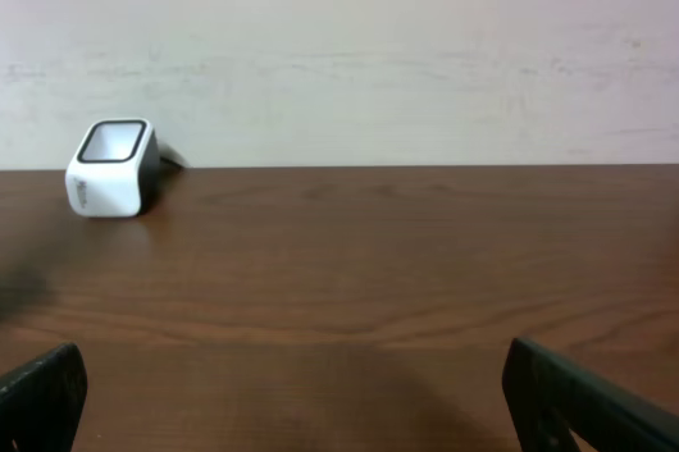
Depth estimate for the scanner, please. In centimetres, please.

46.3

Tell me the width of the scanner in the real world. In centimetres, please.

10.3

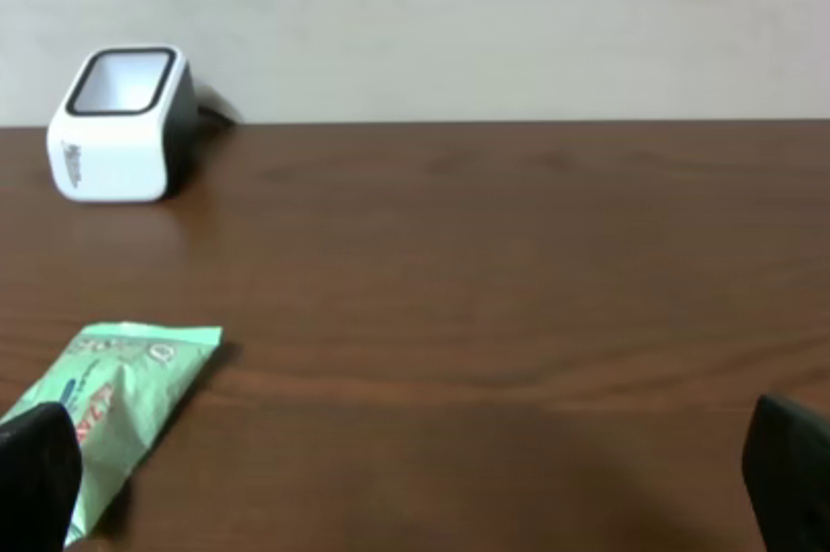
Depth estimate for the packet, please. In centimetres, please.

28.6

